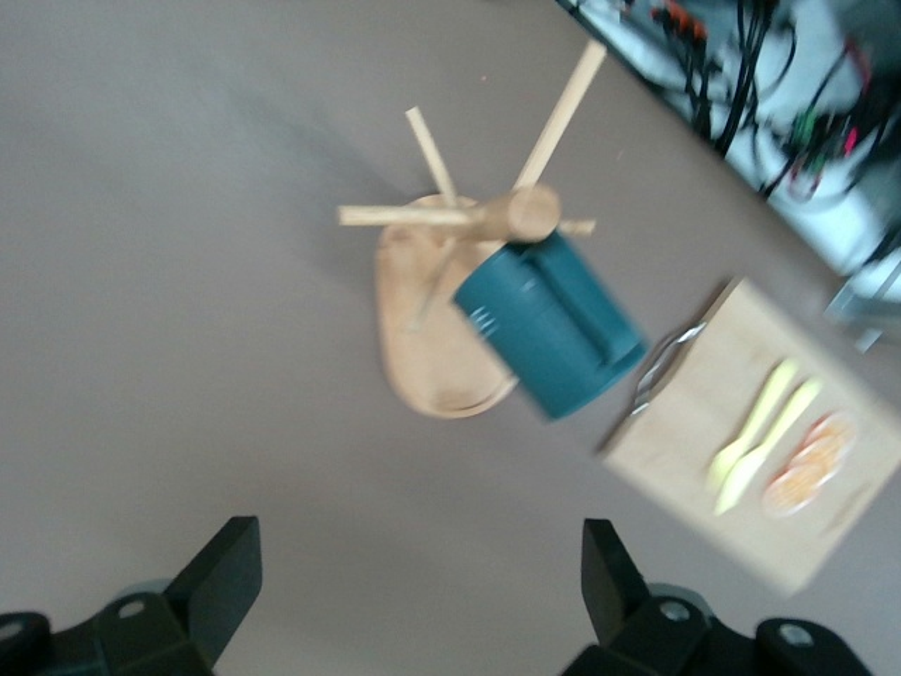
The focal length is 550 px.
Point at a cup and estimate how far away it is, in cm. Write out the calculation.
Location: (555, 328)
Edges: (498, 253), (604, 389)
Size in the image = √((604 - 498)² + (389 - 253)²) = 172 px
Physical size ≈ 9.4 cm
Distance = focal length × physical size / size in the image = 550 × 9.4 / 172 = 30.1 cm
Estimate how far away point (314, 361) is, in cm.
52.7
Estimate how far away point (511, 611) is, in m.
0.614
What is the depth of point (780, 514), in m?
0.640
